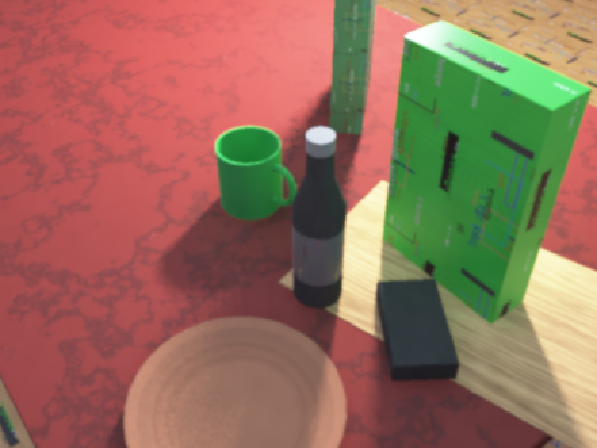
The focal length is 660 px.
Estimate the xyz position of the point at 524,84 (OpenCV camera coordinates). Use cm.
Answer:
(20.7, -12.8, 61.3)

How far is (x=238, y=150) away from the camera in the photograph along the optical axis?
3.070ft

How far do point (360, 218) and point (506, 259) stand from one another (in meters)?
0.249

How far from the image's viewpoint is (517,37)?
259.4cm

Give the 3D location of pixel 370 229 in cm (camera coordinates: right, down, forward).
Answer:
(9.6, 0.7, 89.9)

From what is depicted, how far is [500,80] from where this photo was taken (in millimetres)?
619

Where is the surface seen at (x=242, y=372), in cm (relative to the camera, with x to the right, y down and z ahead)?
(-6.1, 16.2, 72.8)

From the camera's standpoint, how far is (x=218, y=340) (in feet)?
2.450

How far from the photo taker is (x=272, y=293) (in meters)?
0.817

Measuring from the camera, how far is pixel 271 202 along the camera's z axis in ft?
2.981

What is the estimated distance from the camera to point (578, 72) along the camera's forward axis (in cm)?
239.1

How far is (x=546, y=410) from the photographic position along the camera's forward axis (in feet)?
2.295

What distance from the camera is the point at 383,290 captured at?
781 mm
